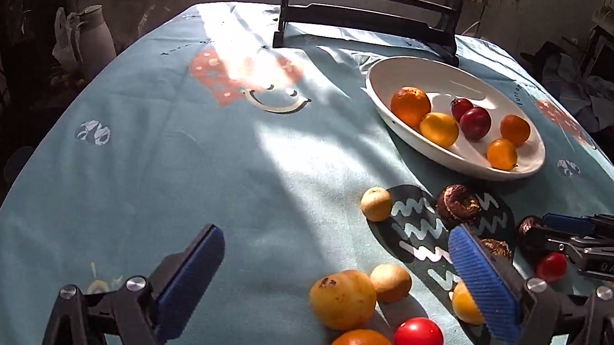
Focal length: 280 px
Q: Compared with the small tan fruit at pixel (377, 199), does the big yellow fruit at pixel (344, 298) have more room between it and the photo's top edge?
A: Yes
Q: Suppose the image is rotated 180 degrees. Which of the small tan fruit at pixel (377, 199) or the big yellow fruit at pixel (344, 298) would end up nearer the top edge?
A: The big yellow fruit
